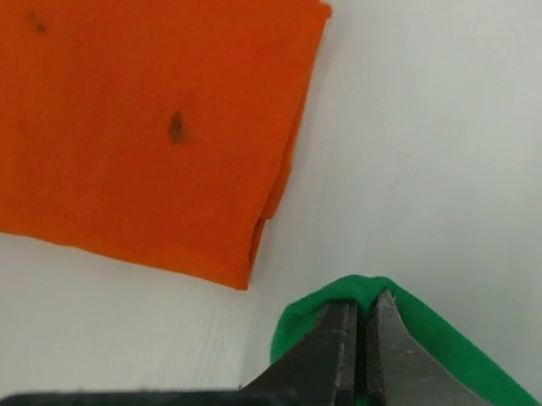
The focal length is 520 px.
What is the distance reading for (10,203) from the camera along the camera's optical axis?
0.373 m

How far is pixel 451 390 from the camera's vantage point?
73 millimetres

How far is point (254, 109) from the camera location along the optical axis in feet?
1.166

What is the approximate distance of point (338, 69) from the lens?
381mm

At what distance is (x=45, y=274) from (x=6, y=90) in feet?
0.410

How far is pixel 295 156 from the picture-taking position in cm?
37.3

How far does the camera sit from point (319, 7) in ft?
1.183

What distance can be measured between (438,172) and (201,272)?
0.177 meters

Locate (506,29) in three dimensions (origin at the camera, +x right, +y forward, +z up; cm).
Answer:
(17.6, 37.2, 13.1)

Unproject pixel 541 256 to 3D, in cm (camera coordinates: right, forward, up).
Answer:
(19.0, 33.9, -3.7)

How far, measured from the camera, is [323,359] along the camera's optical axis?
9.0cm

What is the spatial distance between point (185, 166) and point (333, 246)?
0.111 metres

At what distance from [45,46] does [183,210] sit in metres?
0.147

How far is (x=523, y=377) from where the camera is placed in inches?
12.81

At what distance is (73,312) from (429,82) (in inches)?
11.63

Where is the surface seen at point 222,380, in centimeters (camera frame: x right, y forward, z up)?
(-3.1, 35.1, -11.9)

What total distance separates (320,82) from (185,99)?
0.095 metres

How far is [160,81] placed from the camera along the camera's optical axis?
366 millimetres
